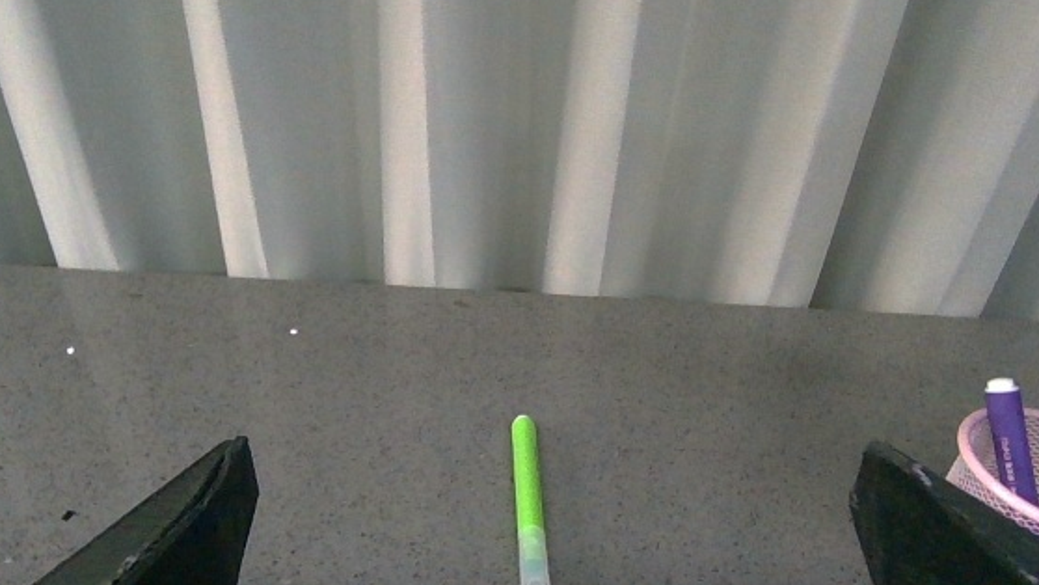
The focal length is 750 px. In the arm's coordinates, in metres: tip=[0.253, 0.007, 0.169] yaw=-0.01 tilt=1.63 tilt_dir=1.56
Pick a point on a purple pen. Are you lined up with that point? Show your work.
Purple pen: at (1004, 397)
Where the gripper would land if lowered vertically: below the picture
Error right in the picture ≈ 0.268 m
Error up in the picture ≈ 0.241 m
Picture right, in the arm's axes = (cos(yaw), sin(yaw)) = (cos(-0.01), sin(-0.01)) = (1.000, -0.010)
Picture up, in the arm's axes = (-sin(yaw), cos(yaw)) = (0.010, 1.000)
Move = error right · picture right + error up · picture up = 0.268 · (1.000, -0.010) + 0.241 · (0.010, 1.000) = (0.270, 0.238) m
New position = tip + move = (0.253, 0.007) + (0.270, 0.238) = (0.523, 0.245) m
Distance to move = √(0.270² + 0.238²) = 0.360 m
Lined up (within 0.02 m)? 0.360 ≥ 0.02, so no
